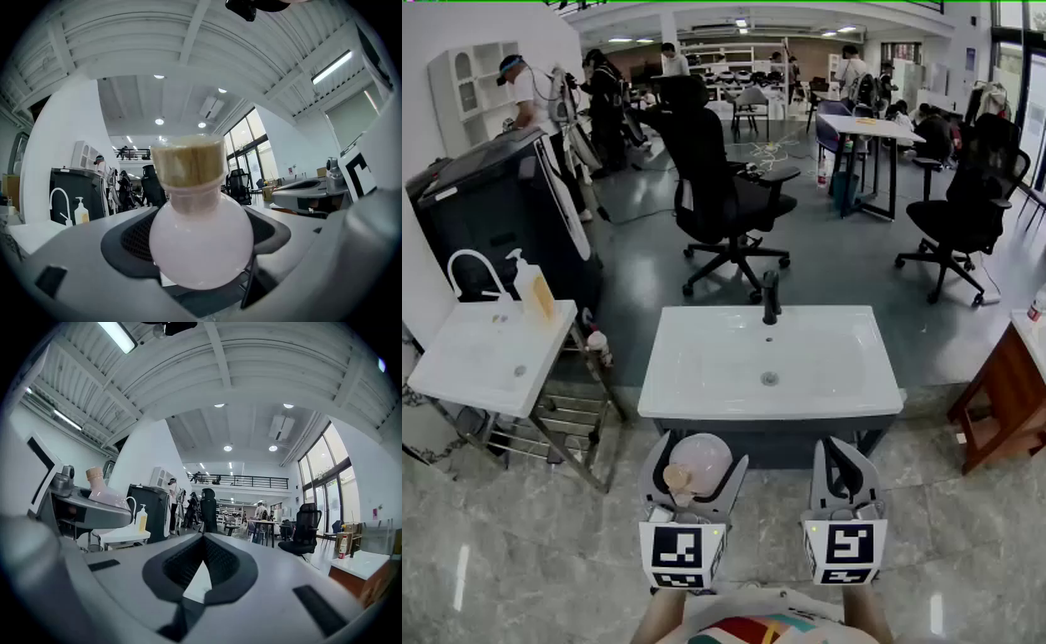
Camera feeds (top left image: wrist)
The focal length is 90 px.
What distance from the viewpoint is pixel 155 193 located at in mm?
1165

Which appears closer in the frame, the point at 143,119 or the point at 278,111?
the point at 278,111

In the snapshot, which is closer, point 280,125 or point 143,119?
point 280,125

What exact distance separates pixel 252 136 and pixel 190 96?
414.4 cm

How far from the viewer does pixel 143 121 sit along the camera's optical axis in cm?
565.9

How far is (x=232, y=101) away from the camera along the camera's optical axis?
4872 millimetres

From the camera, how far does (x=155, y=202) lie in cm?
117.6

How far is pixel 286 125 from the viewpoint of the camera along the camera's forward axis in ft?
8.817

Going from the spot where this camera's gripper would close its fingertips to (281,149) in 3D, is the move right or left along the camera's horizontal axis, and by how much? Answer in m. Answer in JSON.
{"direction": "right", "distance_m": 3.092}

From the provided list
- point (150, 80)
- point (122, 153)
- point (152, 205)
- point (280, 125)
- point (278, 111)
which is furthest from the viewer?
point (122, 153)

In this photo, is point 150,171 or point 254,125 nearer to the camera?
point 150,171

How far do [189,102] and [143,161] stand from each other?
465.5 centimetres

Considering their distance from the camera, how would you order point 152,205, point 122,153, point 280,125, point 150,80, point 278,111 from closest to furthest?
point 152,205 → point 278,111 → point 280,125 → point 150,80 → point 122,153

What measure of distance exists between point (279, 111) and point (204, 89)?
406.3 centimetres

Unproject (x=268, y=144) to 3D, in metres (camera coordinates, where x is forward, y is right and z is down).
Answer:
(3.808, 3.139, -0.780)

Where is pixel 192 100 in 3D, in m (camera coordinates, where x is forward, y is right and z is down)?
(5.109, -0.469, -3.644)

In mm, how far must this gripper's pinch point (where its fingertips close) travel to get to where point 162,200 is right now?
1226

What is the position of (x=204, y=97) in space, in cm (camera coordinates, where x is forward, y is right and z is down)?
(493.3, 27.4, -374.0)

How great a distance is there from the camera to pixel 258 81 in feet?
4.650

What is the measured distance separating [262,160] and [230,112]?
3.166m

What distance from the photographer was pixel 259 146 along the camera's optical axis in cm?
427.2

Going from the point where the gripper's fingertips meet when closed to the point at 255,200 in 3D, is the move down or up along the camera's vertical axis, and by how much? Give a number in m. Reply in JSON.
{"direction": "down", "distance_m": 1.573}

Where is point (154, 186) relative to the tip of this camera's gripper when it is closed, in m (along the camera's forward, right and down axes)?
(1.050, -0.616, 0.288)

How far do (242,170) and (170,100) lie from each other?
5.511 meters

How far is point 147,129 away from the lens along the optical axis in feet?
19.578

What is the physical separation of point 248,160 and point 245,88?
4.178 meters

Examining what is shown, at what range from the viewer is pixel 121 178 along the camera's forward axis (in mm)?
2858
